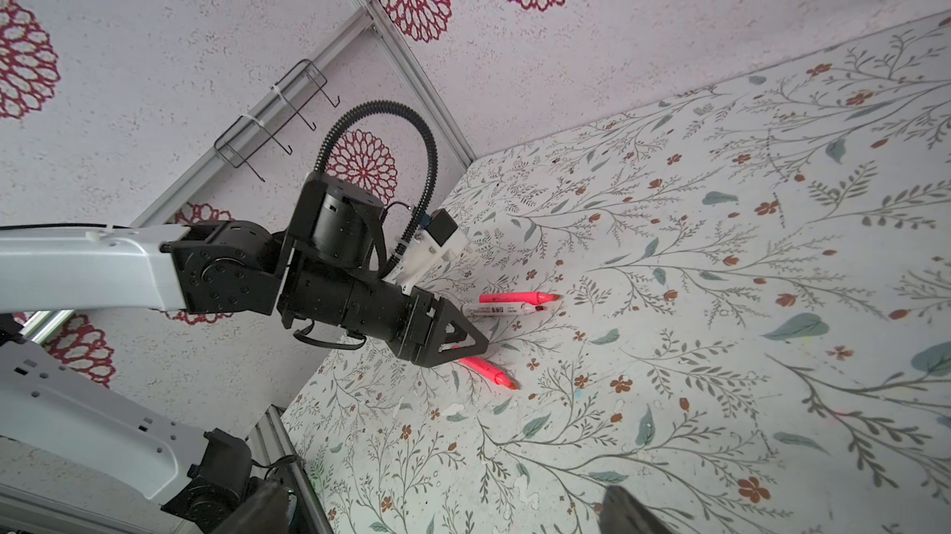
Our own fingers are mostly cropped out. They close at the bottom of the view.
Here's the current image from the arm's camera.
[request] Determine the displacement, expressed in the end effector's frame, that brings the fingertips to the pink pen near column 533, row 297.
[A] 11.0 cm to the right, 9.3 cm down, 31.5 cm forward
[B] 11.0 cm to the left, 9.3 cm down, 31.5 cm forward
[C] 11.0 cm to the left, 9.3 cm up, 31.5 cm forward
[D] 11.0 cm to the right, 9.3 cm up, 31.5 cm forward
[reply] A
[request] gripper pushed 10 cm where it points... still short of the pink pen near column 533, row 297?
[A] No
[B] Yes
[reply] B
